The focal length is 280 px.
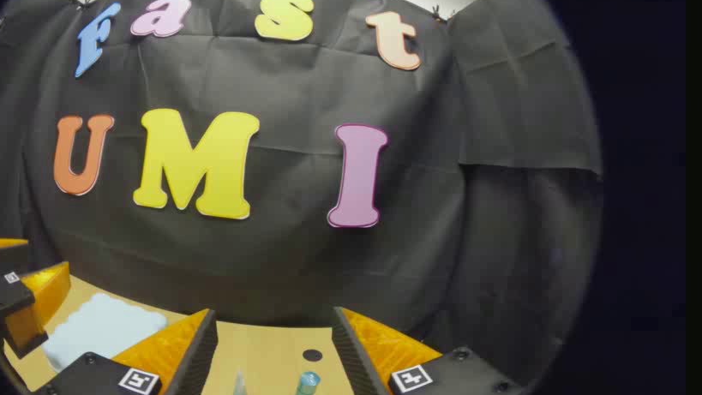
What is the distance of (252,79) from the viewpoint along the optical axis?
2.313 feet

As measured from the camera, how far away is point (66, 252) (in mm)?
567

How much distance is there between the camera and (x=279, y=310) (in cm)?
78.7

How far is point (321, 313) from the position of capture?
2.708ft

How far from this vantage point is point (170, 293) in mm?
687

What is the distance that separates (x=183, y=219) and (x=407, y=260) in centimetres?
70.9

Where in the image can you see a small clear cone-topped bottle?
[239, 392]

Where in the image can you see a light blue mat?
(103, 328)

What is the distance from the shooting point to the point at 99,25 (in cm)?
52.2

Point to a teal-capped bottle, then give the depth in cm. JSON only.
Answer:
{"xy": [306, 393], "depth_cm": 39.2}

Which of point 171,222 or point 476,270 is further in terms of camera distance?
point 476,270

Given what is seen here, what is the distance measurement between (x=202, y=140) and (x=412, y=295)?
0.87 meters

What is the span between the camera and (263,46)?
0.70 m

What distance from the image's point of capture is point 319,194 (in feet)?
2.55

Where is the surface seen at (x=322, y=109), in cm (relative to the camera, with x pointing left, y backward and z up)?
(6.9, -77.4, 28.8)

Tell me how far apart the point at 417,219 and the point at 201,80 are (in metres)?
0.81

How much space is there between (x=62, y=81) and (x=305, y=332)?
133.1 cm

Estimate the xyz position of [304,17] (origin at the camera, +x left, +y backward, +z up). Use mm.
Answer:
(96, -743, 669)
